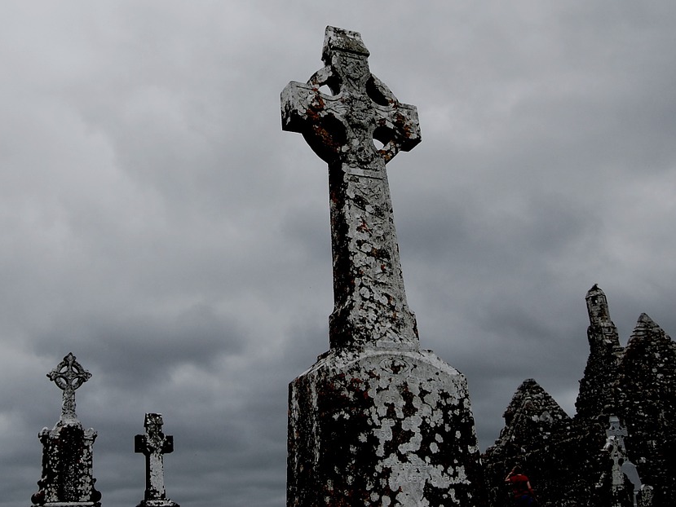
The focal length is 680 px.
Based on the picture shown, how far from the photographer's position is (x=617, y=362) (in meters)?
20.6

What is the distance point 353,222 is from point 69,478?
35.4 feet

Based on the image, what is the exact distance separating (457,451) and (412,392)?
43 cm

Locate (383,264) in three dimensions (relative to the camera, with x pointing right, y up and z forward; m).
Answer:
(0.29, -0.07, 4.38)

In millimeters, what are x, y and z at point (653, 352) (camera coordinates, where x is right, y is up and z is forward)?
(8014, -2524, 17977)

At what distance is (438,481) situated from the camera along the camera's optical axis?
12.7 feet

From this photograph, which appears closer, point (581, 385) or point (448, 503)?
point (448, 503)

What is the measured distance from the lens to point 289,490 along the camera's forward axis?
404 centimetres

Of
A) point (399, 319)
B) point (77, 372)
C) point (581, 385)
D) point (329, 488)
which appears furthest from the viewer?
point (581, 385)

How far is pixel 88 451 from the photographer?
13.1m

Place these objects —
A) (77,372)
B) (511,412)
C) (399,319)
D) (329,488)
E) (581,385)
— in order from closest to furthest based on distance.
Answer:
(329,488) → (399,319) → (77,372) → (511,412) → (581,385)

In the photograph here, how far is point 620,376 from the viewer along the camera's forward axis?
18382 millimetres

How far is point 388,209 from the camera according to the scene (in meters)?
4.65

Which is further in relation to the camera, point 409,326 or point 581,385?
point 581,385

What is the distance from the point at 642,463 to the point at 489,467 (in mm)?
3617

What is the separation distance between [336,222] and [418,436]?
1.47 meters

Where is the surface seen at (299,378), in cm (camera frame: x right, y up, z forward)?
(-23, -76, 409)

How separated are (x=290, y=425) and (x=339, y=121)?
6.98ft

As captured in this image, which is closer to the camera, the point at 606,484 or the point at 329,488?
the point at 329,488

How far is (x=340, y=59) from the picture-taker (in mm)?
5138

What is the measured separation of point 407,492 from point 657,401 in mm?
15866

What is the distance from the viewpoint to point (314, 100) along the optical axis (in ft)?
15.6

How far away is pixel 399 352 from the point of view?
4084 millimetres
